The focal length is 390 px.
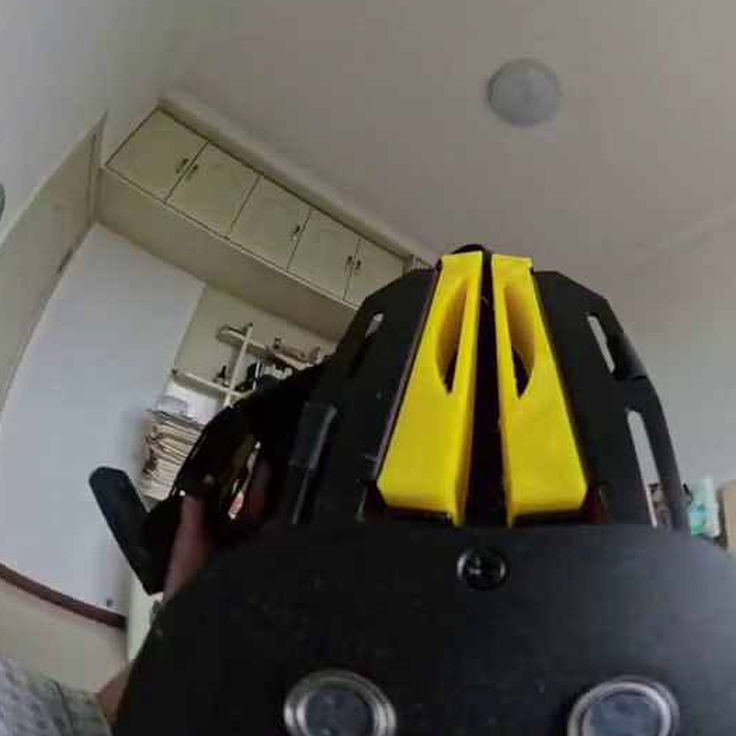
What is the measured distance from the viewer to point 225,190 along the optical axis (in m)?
2.619

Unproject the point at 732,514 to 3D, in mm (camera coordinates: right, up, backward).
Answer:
(2015, -1067, -1657)

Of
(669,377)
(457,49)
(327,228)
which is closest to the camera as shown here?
(457,49)

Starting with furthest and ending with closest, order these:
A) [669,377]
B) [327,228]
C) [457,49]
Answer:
[327,228] → [669,377] → [457,49]

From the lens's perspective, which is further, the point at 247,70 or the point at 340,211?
the point at 340,211

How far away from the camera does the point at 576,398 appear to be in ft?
0.227

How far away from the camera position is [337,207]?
2853mm

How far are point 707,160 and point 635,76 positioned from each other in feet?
2.840

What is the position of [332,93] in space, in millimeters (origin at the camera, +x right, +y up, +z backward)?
(-308, 1570, -2000)

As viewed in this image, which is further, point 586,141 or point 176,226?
point 176,226

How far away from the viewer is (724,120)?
133.6cm

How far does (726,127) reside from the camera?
1366 millimetres

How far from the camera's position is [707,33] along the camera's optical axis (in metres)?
0.951

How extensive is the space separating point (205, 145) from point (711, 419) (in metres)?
4.020

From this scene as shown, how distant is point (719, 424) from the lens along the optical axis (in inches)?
73.53

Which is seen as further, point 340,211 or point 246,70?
point 340,211

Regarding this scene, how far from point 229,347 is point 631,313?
10.267ft

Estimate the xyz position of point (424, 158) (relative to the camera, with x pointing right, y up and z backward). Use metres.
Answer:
(0.317, 1.333, -2.286)

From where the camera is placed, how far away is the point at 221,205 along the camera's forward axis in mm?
2587

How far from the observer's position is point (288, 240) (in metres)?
2.806

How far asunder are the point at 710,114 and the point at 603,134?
71.3 cm

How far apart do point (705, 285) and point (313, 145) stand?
2.978m

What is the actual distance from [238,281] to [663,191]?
126.17 inches
